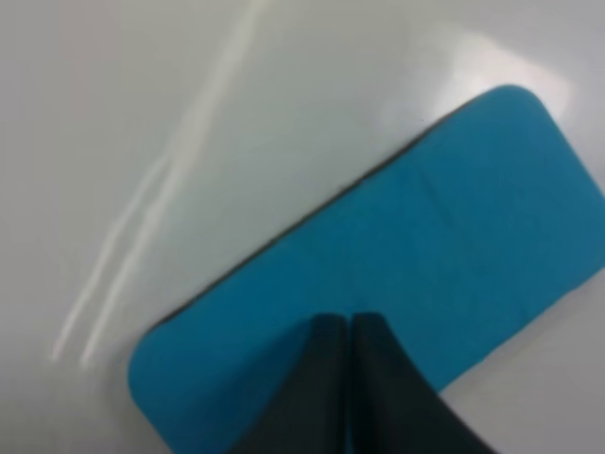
Question: Give the depth of point (120,165) relative to the camera.
[a] 11.0 cm [b] 5.1 cm [c] 23.5 cm
Answer: a

Question: In the actual world, point (392,29) is how far from point (189,218)?
[a] 3.0 cm [b] 5.5 cm [c] 19.1 cm [d] 10.3 cm
Answer: b

Question: Report the depth value at point (392,29).
[a] 27.0 cm [b] 11.6 cm [c] 7.6 cm [d] 17.7 cm
Answer: b

